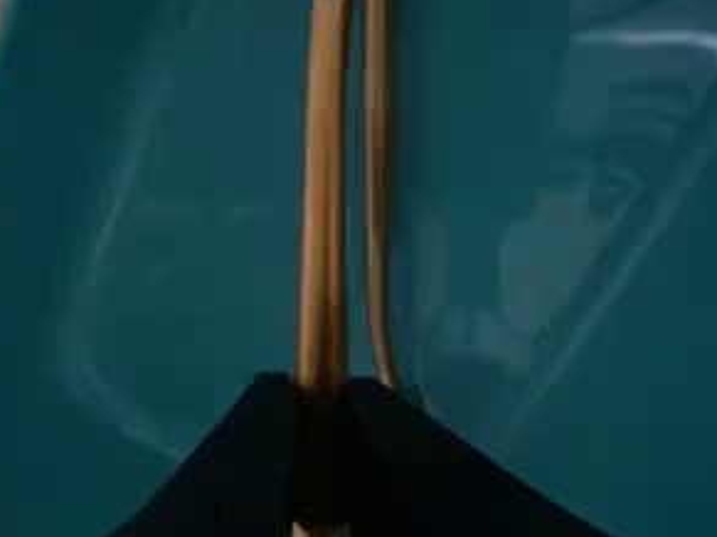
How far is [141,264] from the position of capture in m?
0.193

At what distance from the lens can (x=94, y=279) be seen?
0.194 metres

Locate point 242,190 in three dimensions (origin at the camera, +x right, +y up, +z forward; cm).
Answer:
(-2.8, 1.8, 18.5)

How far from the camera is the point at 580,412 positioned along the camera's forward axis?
19.2 centimetres

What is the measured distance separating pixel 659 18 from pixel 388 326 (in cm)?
8.5

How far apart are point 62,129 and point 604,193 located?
11.5 cm

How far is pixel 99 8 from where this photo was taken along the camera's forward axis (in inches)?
6.20

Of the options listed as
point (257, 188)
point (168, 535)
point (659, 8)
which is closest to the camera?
point (168, 535)

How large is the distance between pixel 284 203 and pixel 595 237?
6.8 cm

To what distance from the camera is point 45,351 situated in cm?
19.2

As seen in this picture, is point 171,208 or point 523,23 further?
point 171,208

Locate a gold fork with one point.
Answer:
(321, 129)

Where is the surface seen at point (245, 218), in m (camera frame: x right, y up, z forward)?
(-0.027, 0.012, 0.187)

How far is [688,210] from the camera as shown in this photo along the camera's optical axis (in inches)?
6.88

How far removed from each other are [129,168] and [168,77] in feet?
0.078

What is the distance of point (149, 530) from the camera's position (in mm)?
62

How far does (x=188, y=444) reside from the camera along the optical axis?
20.5 cm
